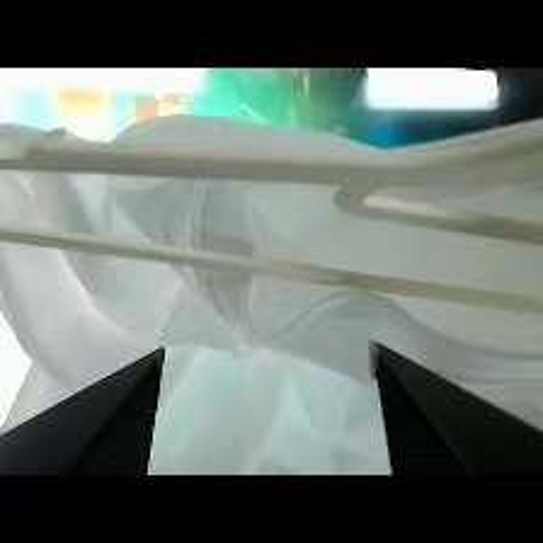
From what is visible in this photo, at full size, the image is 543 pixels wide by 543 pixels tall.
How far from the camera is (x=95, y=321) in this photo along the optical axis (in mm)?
342

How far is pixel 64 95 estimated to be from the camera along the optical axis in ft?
1.103

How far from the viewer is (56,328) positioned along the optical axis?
1.085ft

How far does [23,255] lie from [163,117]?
121 millimetres

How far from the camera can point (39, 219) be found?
328 mm

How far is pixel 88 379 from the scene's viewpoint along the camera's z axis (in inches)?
13.25

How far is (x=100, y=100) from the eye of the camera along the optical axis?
347 mm

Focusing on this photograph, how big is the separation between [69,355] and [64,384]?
17 mm

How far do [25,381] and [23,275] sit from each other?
5.9cm

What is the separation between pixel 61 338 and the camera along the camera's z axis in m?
0.331

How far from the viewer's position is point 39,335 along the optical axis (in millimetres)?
326

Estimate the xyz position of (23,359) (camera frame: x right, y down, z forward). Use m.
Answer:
(-0.127, 0.044, 0.322)

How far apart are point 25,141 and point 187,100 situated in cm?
10.5

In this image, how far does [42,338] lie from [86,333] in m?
0.024

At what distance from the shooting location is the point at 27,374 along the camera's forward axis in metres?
0.324

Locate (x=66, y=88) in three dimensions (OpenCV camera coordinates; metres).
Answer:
(-0.108, -0.112, 0.337)

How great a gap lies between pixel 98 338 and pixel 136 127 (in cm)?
13.0

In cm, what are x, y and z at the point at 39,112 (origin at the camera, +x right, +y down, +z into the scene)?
(-12.0, -9.5, 32.9)
